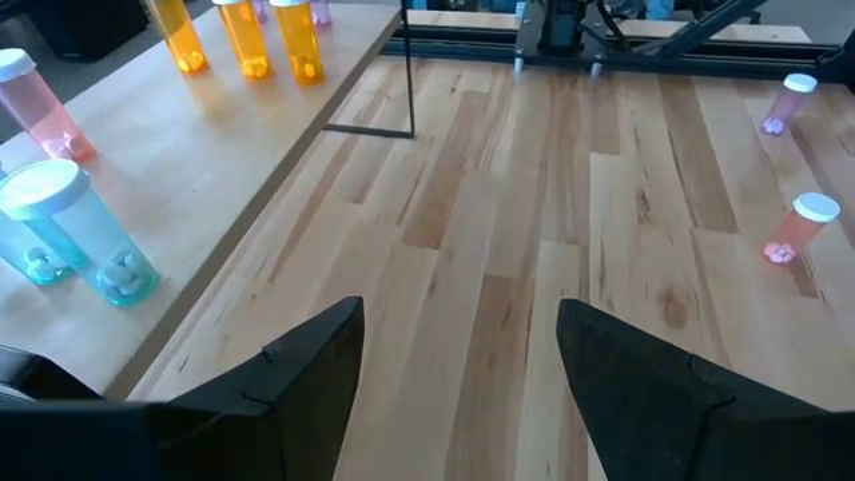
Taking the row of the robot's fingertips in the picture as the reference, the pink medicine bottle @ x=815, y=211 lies above it.
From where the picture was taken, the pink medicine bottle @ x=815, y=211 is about 32.5 centimetres away.
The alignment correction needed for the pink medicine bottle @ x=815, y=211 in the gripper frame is 28.2 centimetres to the right and 3.3 centimetres down.
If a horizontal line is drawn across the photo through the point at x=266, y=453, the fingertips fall above it.
